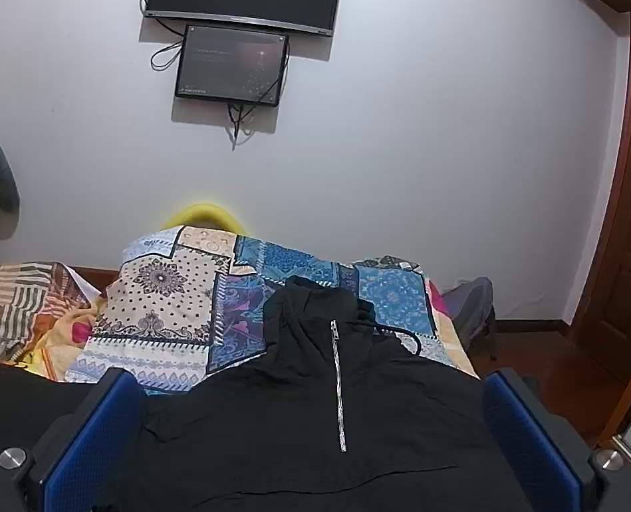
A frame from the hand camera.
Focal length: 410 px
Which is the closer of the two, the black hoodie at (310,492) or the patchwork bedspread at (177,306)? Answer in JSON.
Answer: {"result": "black hoodie"}
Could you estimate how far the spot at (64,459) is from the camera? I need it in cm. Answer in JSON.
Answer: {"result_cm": 6.9}
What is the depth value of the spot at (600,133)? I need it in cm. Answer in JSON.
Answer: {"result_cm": 181.4}
